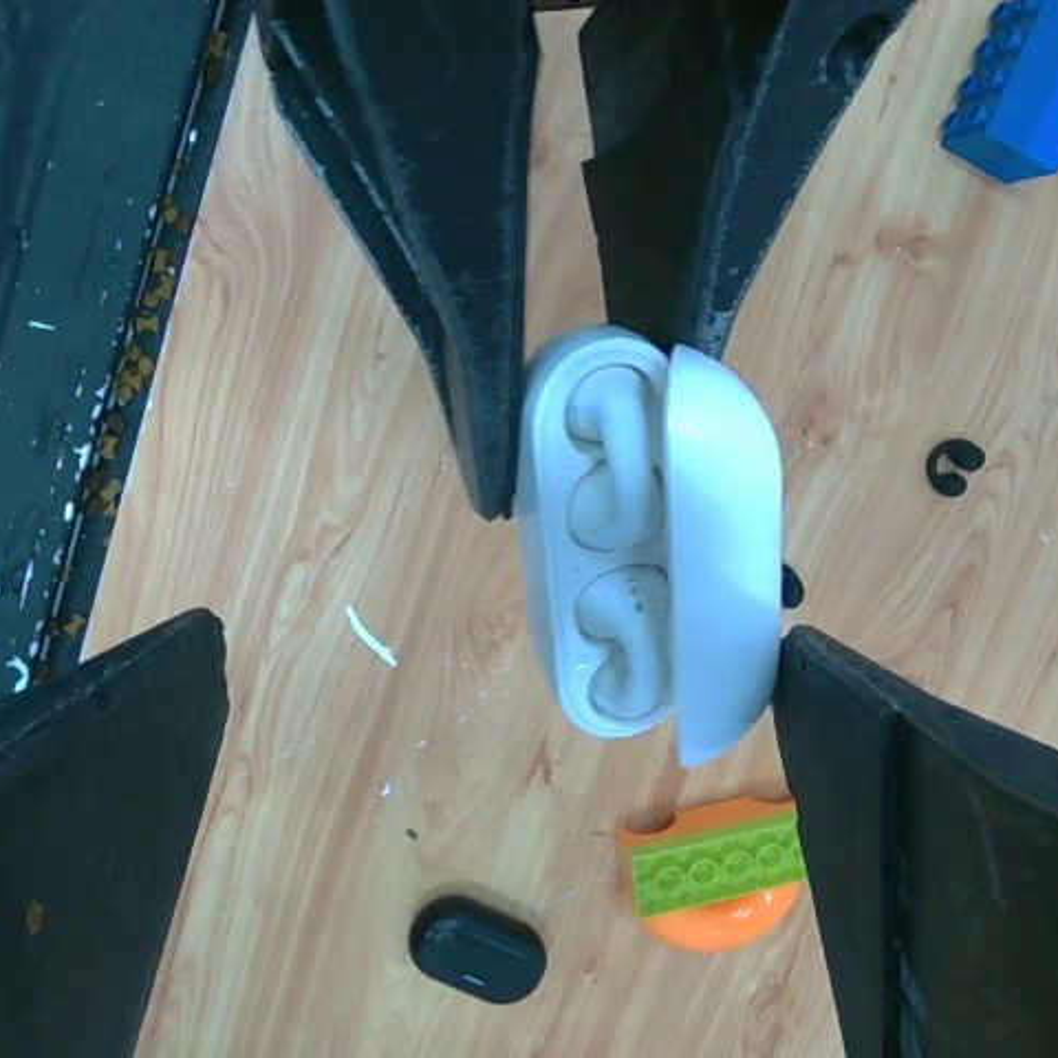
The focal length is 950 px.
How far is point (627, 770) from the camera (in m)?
0.441
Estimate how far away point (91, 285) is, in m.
0.355
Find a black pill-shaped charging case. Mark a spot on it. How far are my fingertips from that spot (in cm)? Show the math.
Where the fingertips would meet: at (497, 638), depth ≈ 14.9 cm
Black pill-shaped charging case: at (477, 948), depth ≈ 42.0 cm
Ahead = object depth - fingertip depth = 42.0 - 14.9 = 27.1 cm
Right of the fingertips ≈ -2.0 cm
Down from the fingertips ≈ 17.1 cm
Straight-line distance = sqrt(ahead^2 + right^2 + down^2) = sqrt(27.1^2 + (-2.0)^2 + 17.1^2) = 32.1 cm
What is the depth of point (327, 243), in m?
0.368
